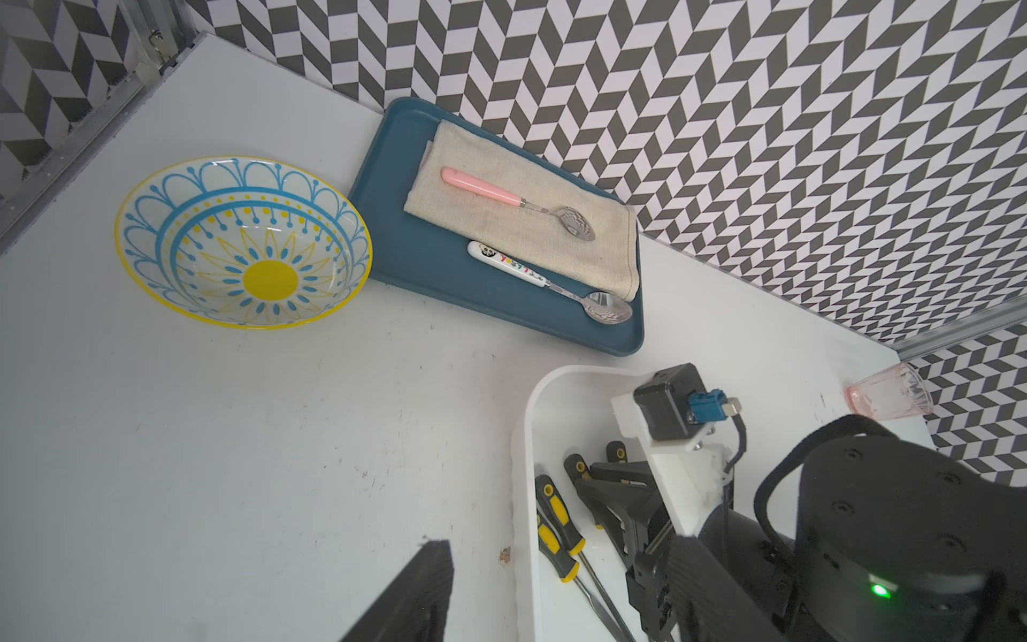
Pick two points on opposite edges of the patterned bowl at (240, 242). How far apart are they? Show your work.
Real size ≈ 11.5 cm
Opposite edges: (243, 157), (243, 327)
Size in the image = 327 − 157 = 170 px
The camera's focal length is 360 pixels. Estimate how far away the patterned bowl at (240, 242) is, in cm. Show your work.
Depth = focal length × real size / size in the image = 360 × 11.5 / 170 = 24.4 cm
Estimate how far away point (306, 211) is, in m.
0.277
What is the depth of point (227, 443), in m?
0.231
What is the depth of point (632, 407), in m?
0.212
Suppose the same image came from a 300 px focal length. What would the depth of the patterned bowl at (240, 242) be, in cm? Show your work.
Depth = focal length × real size / size in the image = 300 × 11.5 / 170 = 20.3 cm
